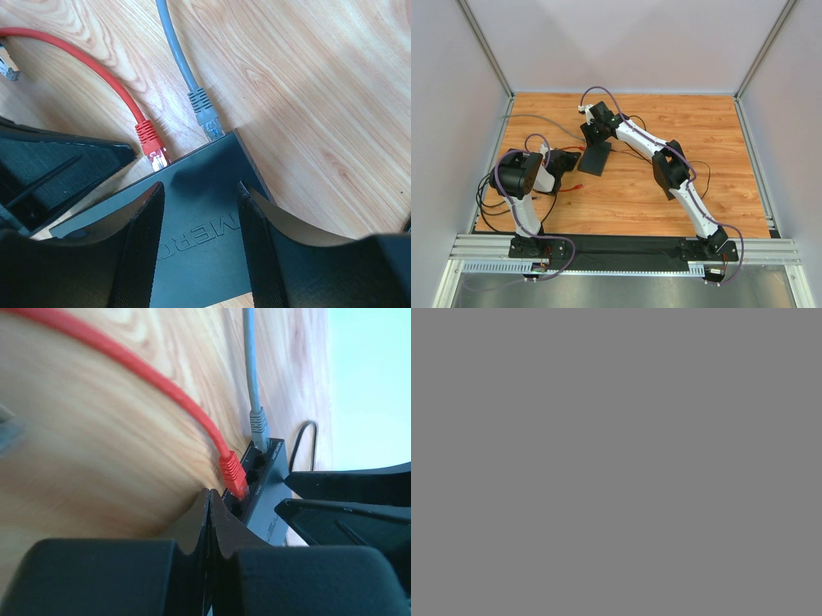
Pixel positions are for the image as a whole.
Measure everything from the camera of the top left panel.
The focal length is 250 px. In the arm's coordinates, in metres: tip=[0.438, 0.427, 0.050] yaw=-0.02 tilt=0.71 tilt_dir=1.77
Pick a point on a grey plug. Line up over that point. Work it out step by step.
Grey plug: at (205, 114)
Spot straight below the gripper: (202, 184)
Gap right in the image ≈ 0.001 m
Gap up in the image ≈ 0.043 m
Image right, in the arm's axes = (cos(yaw), sin(yaw)) = (cos(-0.02), sin(-0.02)) = (1.000, -0.020)
Image up, in the arm's axes = (-sin(yaw), cos(yaw)) = (0.020, 1.000)
Move = gap right * image right + gap up * image up = 0.001 * (1.000, -0.020) + 0.043 * (0.020, 1.000) = (0.002, 0.043) m
Goal = tip + move = (0.438, 0.427) + (0.002, 0.043) = (0.440, 0.470) m
Length of the move = sqrt(0.002^2 + 0.043^2) = 0.043 m
Lined up before the move (within 0.02 m)? 0.043 >= 0.02, so no
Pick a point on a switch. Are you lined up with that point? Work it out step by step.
Switch: at (193, 212)
Spot straight below the gripper: (202, 184)
Gap right in the image ≈ -0.006 m
Gap up in the image ≈ -0.019 m
Image right, in the arm's axes = (cos(yaw), sin(yaw)) = (cos(-0.02), sin(-0.02)) = (1.000, -0.020)
Image up, in the arm's axes = (-sin(yaw), cos(yaw)) = (0.020, 1.000)
Move = gap right * image right + gap up * image up = -0.006 * (1.000, -0.020) + (-0.019) * (0.020, 1.000) = (-0.006, -0.019) m
Goal = tip + move = (0.438, 0.427) + (-0.006, -0.019) = (0.432, 0.408) m
Length of the move = sqrt((-0.006)^2 + (-0.019)^2) = 0.01992 m
Lined up (within 0.02 m)? 0.01992 < 0.02, so yes
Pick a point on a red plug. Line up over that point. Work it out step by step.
Red plug: at (149, 143)
Spot straight below the gripper: (202, 184)
Gap right in the image ≈ -0.038 m
Gap up in the image ≈ 0.023 m
Image right, in the arm's axes = (cos(yaw), sin(yaw)) = (cos(-0.02), sin(-0.02)) = (1.000, -0.020)
Image up, in the arm's axes = (-sin(yaw), cos(yaw)) = (0.020, 1.000)
Move = gap right * image right + gap up * image up = -0.038 * (1.000, -0.020) + 0.023 * (0.020, 1.000) = (-0.038, 0.024) m
Goal = tip + move = (0.438, 0.427) + (-0.038, 0.024) = (0.400, 0.451) m
Length of the move = sqrt((-0.038)^2 + 0.024^2) = 0.045 m
Lined up before the move (within 0.02 m)? 0.045 >= 0.02, so no
